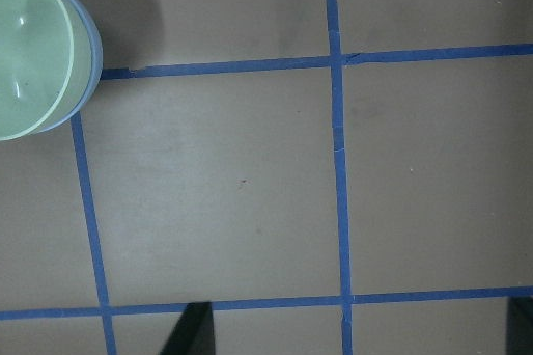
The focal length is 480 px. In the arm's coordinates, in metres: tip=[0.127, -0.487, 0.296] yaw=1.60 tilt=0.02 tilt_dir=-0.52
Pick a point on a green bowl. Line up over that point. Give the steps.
Green bowl: pixel (44, 48)
Going straight down, the gripper lands at: (338, 156)
Error right in the picture ≈ -0.261 m
Error up in the picture ≈ 0.108 m
Picture right, in the arm's axes = (cos(yaw), sin(yaw)) = (cos(1.60), sin(1.60)) = (-0.029, 1.000)
Picture up, in the arm's axes = (-sin(yaw), cos(yaw)) = (-1.000, -0.029)
Move = error right · picture right + error up · picture up = -0.261 · (-0.029, 1.000) + 0.108 · (-1.000, -0.029) = (-0.100, -0.264) m
New position = tip + move = (0.127, -0.487) + (-0.100, -0.264) = (0.027, -0.751) m
Distance to move = √((-0.100)² + (-0.264)²) = 0.282 m
Lined up before the move (within 0.02 m)? 0.282 ≥ 0.02, so no
